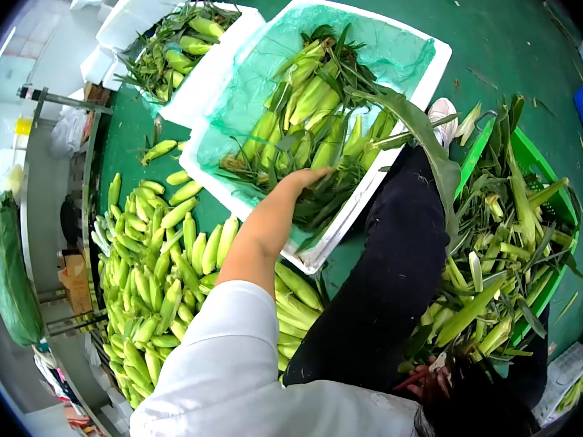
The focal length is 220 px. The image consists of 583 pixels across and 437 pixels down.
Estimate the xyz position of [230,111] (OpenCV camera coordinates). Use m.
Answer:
(-0.164, -0.285, 0.534)

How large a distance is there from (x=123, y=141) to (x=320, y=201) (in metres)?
1.436

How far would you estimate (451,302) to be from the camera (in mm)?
359

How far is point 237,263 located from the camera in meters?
0.287

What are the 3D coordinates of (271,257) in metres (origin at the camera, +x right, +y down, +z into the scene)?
(-0.030, 0.060, 0.341)

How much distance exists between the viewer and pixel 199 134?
51.2 cm

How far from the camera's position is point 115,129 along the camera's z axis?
3.932ft

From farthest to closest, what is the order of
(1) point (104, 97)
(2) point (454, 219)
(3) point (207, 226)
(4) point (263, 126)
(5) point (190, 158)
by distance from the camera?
(1) point (104, 97)
(3) point (207, 226)
(4) point (263, 126)
(5) point (190, 158)
(2) point (454, 219)

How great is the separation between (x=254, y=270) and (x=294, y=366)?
0.222 metres

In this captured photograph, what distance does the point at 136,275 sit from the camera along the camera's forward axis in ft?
2.626

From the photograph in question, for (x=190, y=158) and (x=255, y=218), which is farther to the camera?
(x=190, y=158)

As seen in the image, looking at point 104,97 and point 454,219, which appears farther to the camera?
point 104,97

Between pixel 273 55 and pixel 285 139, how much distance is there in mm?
267

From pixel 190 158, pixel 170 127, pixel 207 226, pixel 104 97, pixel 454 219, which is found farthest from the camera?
pixel 104 97

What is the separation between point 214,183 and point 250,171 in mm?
199

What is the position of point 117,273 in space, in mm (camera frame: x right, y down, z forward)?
(-938, 301, 914)

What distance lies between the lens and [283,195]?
0.452 m

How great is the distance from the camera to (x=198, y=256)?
85.1cm

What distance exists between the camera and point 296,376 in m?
0.337

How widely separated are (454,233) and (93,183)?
2.609 m

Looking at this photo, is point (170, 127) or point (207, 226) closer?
point (207, 226)

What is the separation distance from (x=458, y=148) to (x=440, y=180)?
16.99 inches

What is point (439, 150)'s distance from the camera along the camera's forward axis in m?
0.306
